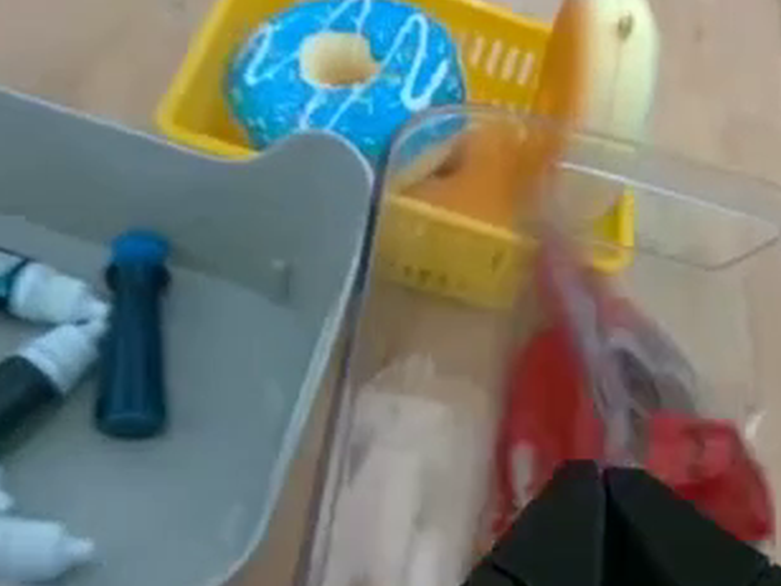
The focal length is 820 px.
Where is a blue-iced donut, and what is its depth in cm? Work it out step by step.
Pixel: (335, 59)
Edge pixels: (231, 62), (463, 87)
Apparent size = sqrt((463 - 231)^2 + (87 - 62)^2) = 233 px
Physical size ≈ 7.7 cm
Distance = focal length * physical size / apparent size = 820 * 7.7 / 233 = 27.1 cm
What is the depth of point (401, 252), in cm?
27.5
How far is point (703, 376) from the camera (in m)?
0.33
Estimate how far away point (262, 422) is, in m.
0.25
